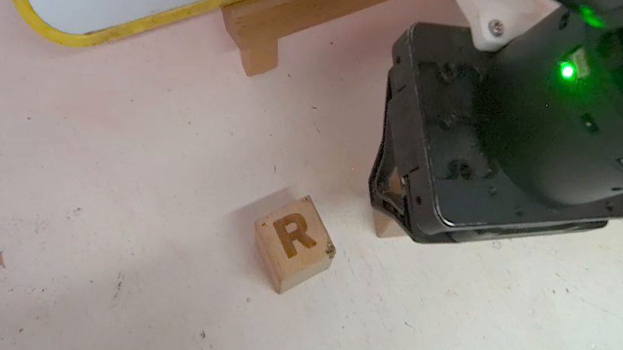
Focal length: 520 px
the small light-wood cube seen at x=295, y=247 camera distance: 24.0cm
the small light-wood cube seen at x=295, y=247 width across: 3.1cm
